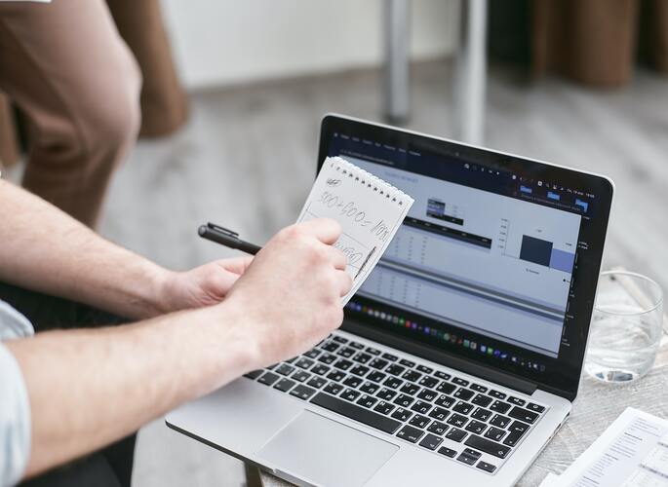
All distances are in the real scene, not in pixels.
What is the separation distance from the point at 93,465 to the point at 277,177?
5.28 ft

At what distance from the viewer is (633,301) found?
94 centimetres

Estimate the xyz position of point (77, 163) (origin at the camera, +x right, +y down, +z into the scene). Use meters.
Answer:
(-0.49, -0.15, 1.64)

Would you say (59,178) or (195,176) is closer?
(59,178)

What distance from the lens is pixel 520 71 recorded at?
9.41ft

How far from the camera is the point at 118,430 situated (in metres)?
0.67

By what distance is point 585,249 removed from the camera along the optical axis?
0.79 m

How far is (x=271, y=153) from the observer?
2.46m

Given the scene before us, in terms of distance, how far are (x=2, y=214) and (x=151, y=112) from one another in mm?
1607

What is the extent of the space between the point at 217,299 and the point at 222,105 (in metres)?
1.98

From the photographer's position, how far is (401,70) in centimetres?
250

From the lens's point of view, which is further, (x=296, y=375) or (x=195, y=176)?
(x=195, y=176)

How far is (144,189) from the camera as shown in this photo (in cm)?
232

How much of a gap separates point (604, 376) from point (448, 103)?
1.90 m

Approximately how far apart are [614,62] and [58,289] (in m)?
2.10

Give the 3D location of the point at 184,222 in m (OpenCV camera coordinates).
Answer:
(-0.37, -0.05, 2.15)

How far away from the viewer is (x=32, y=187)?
1.68 m

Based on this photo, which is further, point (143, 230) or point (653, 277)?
point (143, 230)

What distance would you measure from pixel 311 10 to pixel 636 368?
7.33 ft

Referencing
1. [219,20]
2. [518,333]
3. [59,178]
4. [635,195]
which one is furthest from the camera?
[219,20]

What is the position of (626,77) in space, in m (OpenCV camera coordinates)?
(0.89, -0.51, 2.63)

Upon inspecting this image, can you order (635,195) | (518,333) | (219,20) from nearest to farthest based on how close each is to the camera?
1. (518,333)
2. (635,195)
3. (219,20)

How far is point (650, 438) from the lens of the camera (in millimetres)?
757
